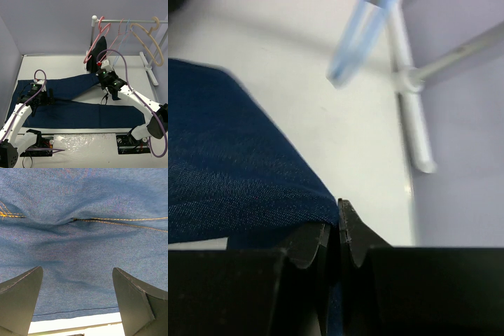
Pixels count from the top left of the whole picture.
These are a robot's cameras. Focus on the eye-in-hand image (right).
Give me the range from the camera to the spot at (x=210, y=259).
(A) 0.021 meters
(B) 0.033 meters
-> B
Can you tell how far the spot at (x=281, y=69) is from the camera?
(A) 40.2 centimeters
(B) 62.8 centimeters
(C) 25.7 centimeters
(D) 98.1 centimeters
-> A
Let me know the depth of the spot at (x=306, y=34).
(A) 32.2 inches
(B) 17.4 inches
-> B
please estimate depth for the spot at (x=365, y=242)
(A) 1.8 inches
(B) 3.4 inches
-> B
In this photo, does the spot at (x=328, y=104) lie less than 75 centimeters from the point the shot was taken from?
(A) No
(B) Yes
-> B
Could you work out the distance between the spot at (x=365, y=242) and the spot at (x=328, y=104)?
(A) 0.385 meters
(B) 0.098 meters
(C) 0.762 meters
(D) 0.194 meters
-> A
